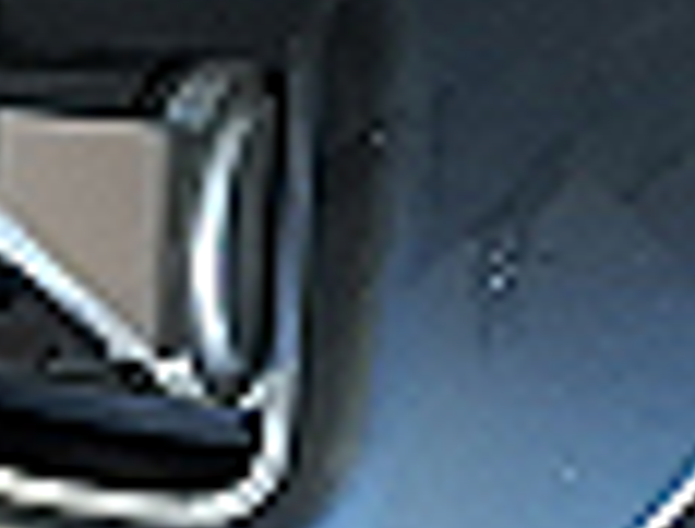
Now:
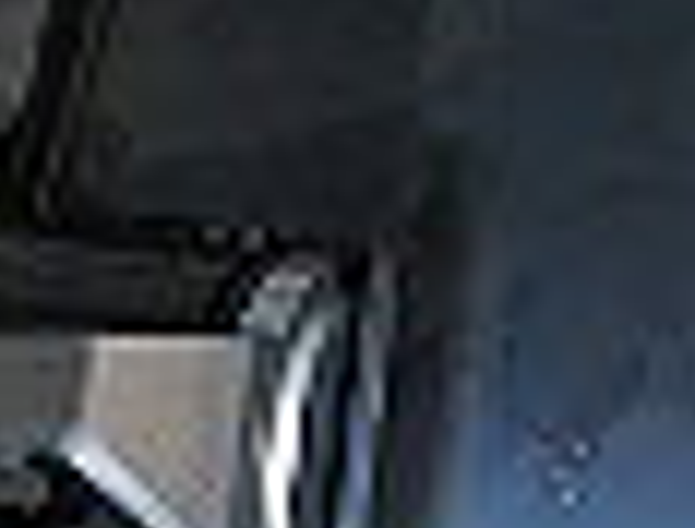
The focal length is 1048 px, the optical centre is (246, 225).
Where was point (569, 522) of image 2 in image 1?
[501, 306]
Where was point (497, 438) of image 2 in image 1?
[426, 232]
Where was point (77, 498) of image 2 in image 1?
[2, 283]
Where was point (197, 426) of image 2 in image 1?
[116, 211]
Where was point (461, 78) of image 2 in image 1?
out of view
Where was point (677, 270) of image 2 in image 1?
[599, 51]
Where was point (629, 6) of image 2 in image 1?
out of view
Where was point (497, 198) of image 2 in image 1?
out of view
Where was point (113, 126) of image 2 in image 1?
out of view
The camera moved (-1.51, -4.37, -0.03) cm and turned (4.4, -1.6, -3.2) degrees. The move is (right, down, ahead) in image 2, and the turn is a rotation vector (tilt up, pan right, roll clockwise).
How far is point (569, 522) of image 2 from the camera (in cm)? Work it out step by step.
Same point in image 1: (501, 306)
Lens distortion: small
Without the rotation = (501, 306) rotated by (-4.4, 1.6, 3.2) degrees = (528, 404)
Disparity in y = 404 - 522 = -118 px
Pixels from centre = 404 - 225 = 179 px
Depth = (focal length * move down - pixels from centre * move ahead) / disparity = (1048 * (-4.37) - 179 * (-0.03)) / (-118) = (-4579.76 - (-5.37)) / (-118) = -4574.39 / (-118) = 38.8 cm
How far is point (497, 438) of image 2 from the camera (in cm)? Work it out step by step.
Same point in image 1: (426, 232)
Lens distortion: small
Without the rotation = (426, 232) rotated by (-4.4, 1.6, 3.2) degrees = (454, 324)
Disparity in y = 324 - 438 = -114 px
Pixels from centre = 324 - 225 = 99 px
Depth = (focal length * move down - pixels from centre * move ahead) / disparity = (1048 * (-4.37) - 99 * (-0.03)) / (-114) = (-4579.76 - (-2.97)) / (-114) = -4576.79 / (-114) = 40.1 cm
